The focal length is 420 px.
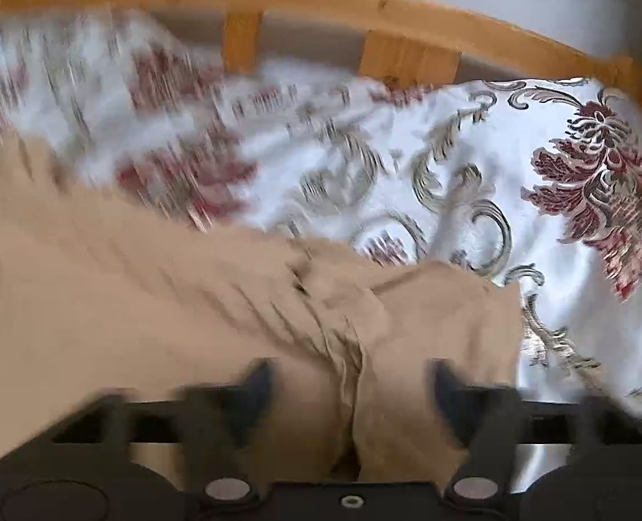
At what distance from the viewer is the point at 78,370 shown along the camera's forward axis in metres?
0.174

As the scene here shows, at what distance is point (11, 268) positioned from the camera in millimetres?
204

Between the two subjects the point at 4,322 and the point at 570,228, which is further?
the point at 570,228

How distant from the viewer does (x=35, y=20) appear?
0.441 m

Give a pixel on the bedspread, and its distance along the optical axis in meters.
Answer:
[602,227], 0.267 meters

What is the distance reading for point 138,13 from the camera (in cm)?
49.5

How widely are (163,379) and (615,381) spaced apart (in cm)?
27.0

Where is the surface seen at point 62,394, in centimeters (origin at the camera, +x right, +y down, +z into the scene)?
(-12.0, 6.0, 16.2)

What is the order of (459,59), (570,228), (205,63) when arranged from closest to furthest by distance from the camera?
(570,228) → (459,59) → (205,63)

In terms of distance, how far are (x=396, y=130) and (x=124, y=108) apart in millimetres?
327

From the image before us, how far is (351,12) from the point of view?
1.482 feet

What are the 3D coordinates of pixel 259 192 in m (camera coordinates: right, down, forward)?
(-0.050, -0.055, 0.342)

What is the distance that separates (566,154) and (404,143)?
0.481 ft

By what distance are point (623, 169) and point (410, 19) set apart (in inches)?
11.86

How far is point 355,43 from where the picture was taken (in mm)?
489

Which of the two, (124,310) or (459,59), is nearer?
(124,310)

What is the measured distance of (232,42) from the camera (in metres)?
0.506

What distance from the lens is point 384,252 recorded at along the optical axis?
1.024ft
